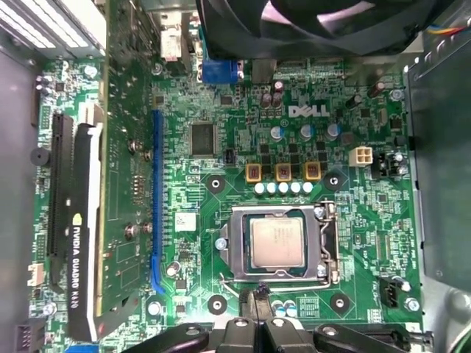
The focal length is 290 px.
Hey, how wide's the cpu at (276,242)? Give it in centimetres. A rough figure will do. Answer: 3 cm
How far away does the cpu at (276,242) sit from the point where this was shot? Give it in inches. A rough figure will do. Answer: 7 in
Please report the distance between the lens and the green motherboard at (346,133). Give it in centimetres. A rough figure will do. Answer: 18 cm
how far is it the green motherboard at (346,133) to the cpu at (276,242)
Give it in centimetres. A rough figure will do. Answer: 8 cm
